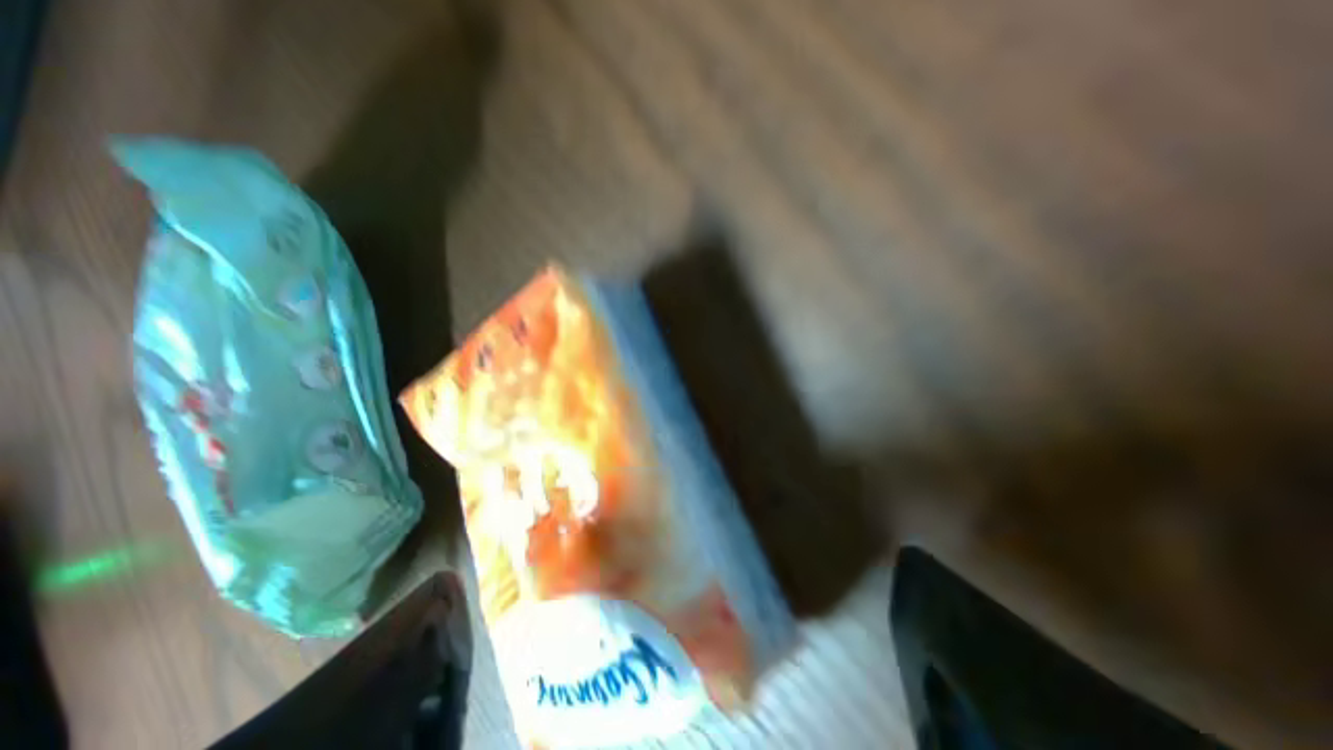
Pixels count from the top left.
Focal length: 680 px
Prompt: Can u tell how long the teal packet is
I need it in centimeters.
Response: 10.9

